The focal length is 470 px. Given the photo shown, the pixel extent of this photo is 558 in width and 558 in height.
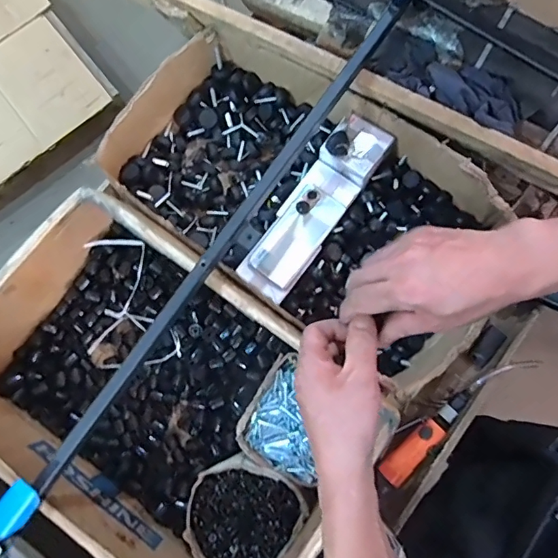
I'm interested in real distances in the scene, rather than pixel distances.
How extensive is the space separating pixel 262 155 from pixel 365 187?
0.192 m

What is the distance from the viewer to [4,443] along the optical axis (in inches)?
24.29

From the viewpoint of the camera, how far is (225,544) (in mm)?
649

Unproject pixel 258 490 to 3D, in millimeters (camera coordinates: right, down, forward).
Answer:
(-29, 295, 661)

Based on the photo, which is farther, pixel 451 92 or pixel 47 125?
pixel 47 125

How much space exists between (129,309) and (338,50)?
1.678ft

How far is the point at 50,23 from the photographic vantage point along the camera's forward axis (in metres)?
1.549

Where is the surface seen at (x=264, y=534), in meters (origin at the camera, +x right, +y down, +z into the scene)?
(-0.020, 0.353, 0.653)

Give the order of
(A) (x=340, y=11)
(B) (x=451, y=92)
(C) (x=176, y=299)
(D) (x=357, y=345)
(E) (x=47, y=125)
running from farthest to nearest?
(E) (x=47, y=125), (A) (x=340, y=11), (B) (x=451, y=92), (C) (x=176, y=299), (D) (x=357, y=345)

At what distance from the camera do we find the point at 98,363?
2.455 feet

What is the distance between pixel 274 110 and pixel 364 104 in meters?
0.169

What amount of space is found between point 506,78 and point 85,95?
128.9cm

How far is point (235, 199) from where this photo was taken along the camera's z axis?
792mm

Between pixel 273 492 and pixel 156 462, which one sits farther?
pixel 156 462

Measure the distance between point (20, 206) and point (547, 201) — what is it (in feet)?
4.864

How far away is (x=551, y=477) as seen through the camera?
596 millimetres

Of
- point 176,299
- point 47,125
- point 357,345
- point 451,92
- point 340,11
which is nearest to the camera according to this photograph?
point 357,345

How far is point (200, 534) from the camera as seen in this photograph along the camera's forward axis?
2.122 ft

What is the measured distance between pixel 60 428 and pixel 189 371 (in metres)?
0.213

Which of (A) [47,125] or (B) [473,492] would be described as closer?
(B) [473,492]

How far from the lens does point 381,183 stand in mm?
752

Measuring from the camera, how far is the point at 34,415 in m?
0.730

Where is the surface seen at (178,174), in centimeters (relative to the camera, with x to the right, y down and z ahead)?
(-16.8, -17.4, 79.1)
